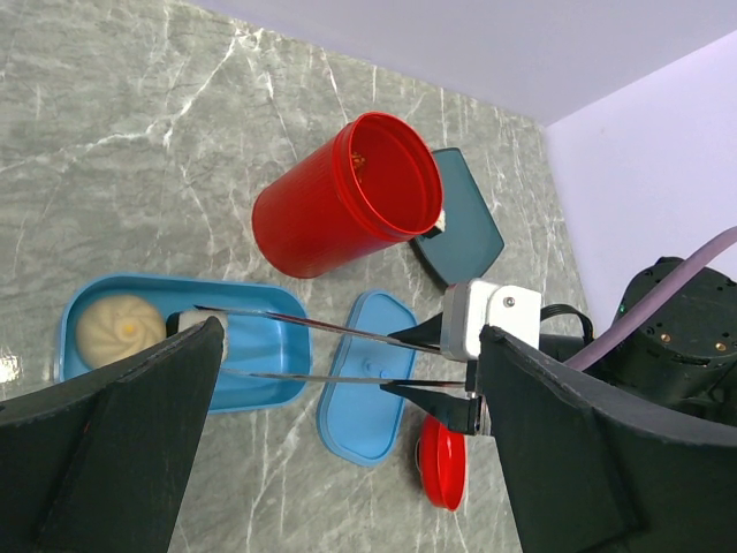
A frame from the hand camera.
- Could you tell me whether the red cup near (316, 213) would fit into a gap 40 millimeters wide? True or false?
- false
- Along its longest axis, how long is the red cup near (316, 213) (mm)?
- around 182 millimeters
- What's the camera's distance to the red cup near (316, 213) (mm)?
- around 369 millimeters
